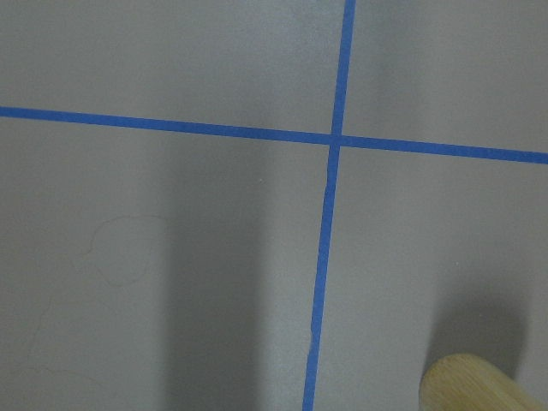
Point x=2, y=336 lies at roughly 40 centimeters from the camera.
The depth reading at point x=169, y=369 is 39 centimeters.
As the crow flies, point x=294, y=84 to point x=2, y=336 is 39 centimeters.
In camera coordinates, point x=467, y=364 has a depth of 34 centimeters.
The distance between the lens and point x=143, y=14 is 39 centimeters.
